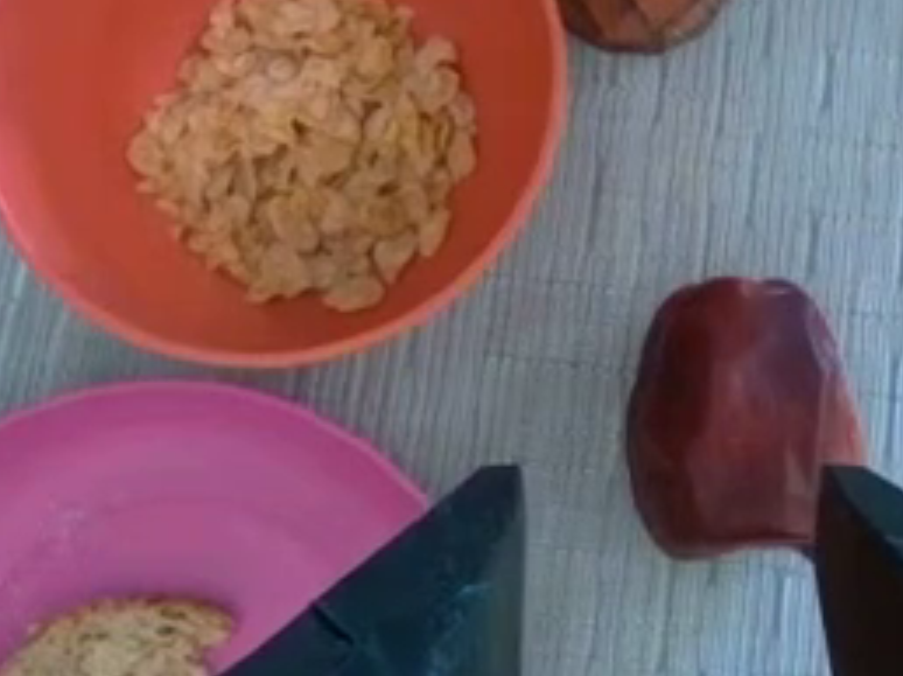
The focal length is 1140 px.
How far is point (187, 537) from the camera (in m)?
0.33
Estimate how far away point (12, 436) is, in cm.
31.5
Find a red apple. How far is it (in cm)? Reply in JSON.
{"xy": [726, 411], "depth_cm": 29.5}
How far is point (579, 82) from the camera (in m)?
0.37
